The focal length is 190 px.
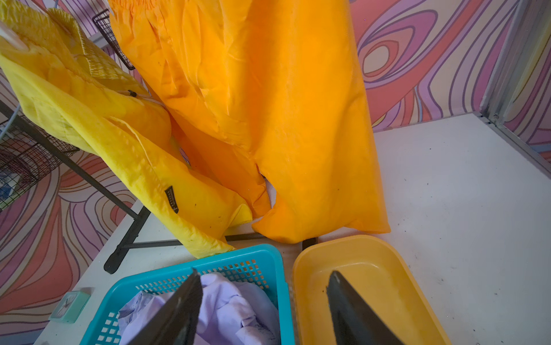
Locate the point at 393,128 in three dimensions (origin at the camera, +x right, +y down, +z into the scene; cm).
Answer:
(37.8, -12.0, 56.9)

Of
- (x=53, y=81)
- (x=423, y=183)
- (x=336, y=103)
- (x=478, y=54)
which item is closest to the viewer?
(x=336, y=103)

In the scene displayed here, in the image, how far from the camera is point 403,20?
42.7 centimetres

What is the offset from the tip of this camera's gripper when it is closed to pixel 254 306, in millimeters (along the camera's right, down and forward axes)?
(-19, 148, 211)

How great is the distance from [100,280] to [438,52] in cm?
103.8

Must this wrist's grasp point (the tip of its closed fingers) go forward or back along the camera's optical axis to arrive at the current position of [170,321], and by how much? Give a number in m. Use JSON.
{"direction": "back", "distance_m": 0.034}

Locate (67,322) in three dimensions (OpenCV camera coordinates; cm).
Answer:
(-49.3, 34.9, 47.8)

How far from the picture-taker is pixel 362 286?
1.064 ft

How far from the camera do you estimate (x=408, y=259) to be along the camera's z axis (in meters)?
0.331

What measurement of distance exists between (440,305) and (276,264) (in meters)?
0.244

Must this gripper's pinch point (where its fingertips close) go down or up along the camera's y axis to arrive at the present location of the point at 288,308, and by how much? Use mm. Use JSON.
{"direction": "down", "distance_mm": 116}

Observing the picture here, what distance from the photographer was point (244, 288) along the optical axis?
0.328m

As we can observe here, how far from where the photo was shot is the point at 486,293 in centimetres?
27.2

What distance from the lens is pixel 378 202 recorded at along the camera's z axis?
0.944 ft

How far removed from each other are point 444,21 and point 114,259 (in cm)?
99.6

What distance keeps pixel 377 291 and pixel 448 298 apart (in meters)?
0.092

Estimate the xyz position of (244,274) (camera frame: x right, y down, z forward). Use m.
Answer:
(-0.038, 0.171, 0.349)

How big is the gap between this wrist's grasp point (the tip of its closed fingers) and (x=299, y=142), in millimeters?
160

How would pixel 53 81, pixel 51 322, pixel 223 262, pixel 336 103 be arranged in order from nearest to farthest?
pixel 336 103 → pixel 53 81 → pixel 223 262 → pixel 51 322

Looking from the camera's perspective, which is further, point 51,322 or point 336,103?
point 51,322

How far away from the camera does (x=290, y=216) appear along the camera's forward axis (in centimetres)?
35.5

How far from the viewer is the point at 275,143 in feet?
0.968

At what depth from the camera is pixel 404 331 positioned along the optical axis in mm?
271

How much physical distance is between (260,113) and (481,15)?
1.745 ft

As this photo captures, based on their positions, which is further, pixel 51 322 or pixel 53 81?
pixel 51 322

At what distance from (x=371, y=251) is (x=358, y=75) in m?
0.276
